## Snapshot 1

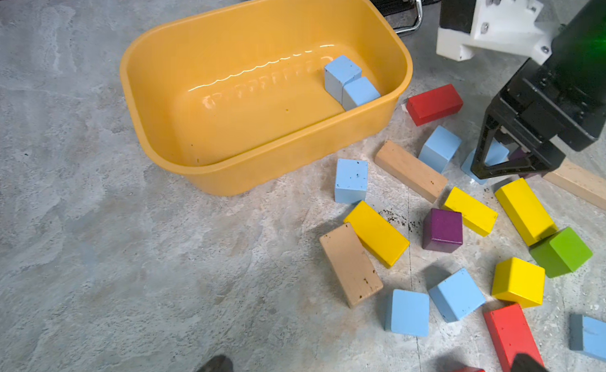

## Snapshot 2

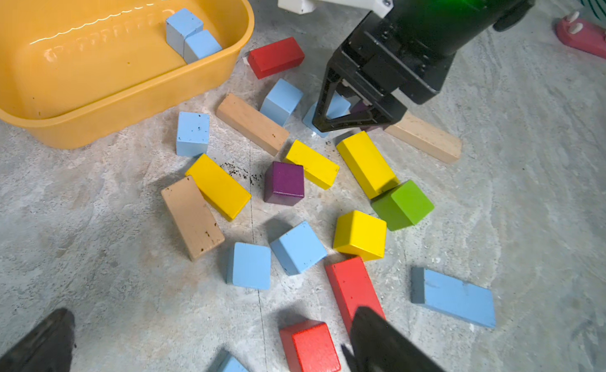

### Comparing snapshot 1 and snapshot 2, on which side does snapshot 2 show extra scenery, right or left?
right

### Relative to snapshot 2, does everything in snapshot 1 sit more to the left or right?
right

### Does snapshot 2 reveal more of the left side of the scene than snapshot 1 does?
no

